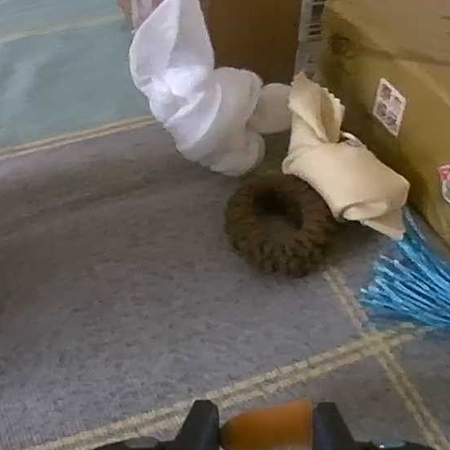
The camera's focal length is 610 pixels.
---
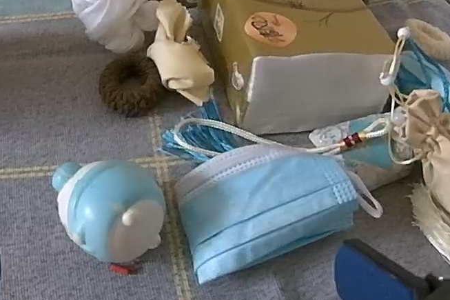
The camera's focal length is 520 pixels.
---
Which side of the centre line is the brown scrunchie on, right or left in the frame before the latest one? Right.
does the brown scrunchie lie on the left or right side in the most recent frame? Left.
